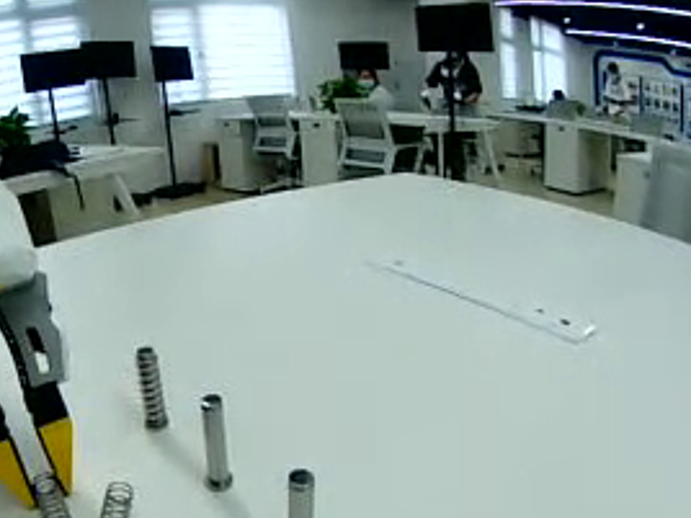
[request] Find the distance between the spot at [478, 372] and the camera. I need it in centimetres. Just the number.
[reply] 43.8
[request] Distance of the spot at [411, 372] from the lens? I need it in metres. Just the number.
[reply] 0.437
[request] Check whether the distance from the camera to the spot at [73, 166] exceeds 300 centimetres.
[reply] no
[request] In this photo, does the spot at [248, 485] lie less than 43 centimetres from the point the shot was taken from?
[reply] yes
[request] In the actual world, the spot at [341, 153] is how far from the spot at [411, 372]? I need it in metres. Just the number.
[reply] 3.733
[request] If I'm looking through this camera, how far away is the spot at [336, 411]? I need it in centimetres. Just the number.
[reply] 38.0
